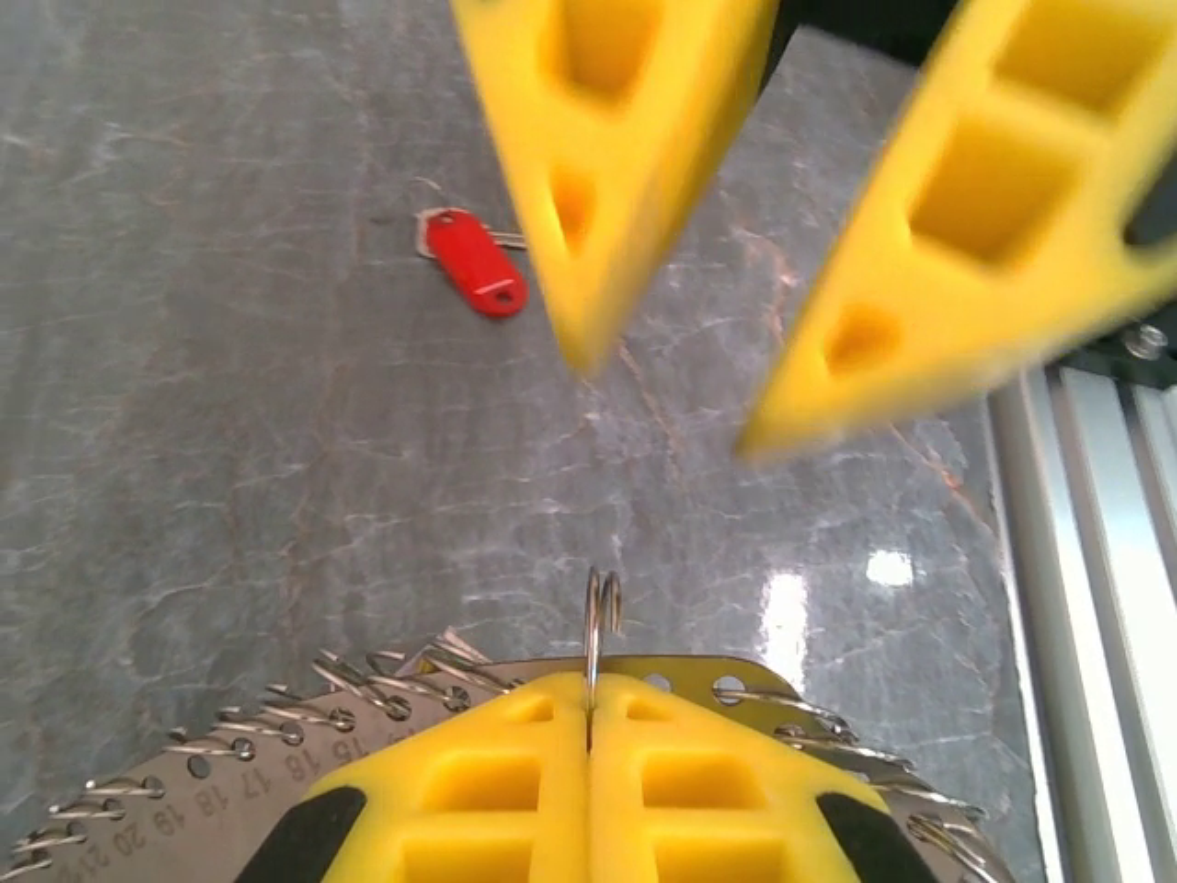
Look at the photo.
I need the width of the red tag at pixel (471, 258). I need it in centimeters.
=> roughly 2.2 centimeters
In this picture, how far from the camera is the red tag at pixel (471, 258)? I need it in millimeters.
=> roughly 252 millimeters
